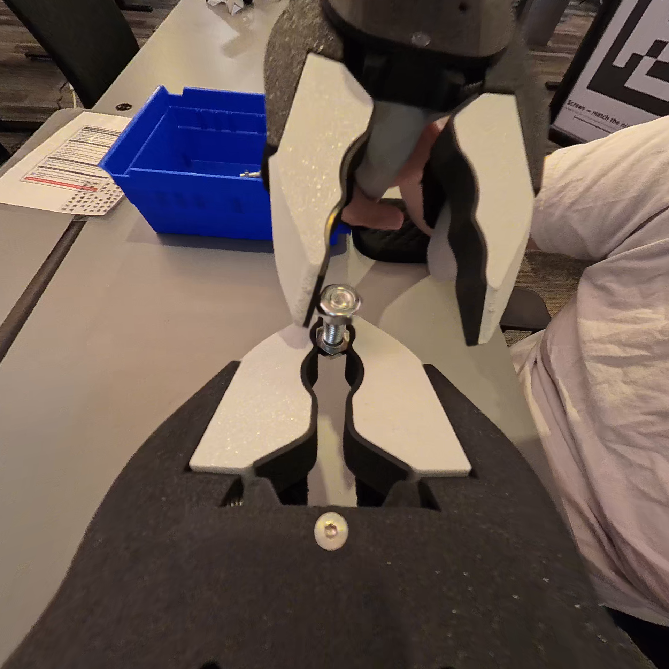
How far away from the viewer does the hex nut near [330, 348] sit, in mm? 108 mm
Determine whether the spot at pixel [412, 478] is positioned farther from the camera than the spot at pixel [306, 320]. (yes/no) no
Can you tell me which is farther away, the spot at pixel [615, 465] or the spot at pixel [350, 117]? the spot at pixel [615, 465]
